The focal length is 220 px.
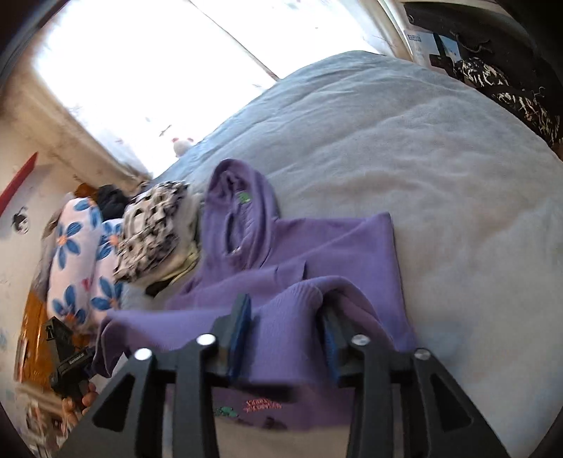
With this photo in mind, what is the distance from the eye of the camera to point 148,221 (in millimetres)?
528

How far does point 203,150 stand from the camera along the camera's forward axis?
0.92m

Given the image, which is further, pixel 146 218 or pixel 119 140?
pixel 119 140

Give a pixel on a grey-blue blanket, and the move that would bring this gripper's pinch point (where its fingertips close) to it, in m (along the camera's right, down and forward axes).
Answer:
[440, 148], offset (0.284, -0.207, 0.156)

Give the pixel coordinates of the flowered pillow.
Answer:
(74, 254)

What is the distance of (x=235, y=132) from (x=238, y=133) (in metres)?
0.03

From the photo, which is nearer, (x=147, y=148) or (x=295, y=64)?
(x=295, y=64)

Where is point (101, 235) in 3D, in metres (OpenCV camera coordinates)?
(-0.913, -0.040, 0.800)

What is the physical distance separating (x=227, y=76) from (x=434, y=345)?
4.265 feet

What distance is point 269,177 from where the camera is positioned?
1.671 ft

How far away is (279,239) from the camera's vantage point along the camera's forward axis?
1.264 feet

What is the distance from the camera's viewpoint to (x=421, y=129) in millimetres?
325

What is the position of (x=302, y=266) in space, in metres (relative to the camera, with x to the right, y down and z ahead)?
(0.030, 0.036, 0.325)

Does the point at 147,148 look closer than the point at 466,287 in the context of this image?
No

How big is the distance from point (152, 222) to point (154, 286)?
20.9 centimetres

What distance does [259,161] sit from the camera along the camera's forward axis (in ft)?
1.86

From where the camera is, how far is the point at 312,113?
1.790 feet

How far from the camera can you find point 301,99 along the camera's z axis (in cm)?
63.5

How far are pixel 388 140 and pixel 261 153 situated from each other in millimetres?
356
